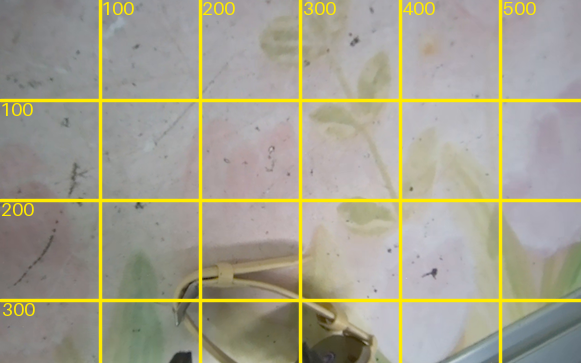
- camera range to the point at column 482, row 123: 14.9 cm
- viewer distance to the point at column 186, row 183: 11.1 cm
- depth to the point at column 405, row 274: 14.7 cm
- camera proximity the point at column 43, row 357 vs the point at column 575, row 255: the point at column 43, row 357
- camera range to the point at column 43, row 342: 10.0 cm
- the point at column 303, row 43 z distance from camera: 11.9 cm
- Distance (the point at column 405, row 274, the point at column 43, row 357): 15.3 cm
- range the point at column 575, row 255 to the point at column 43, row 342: 24.8 cm
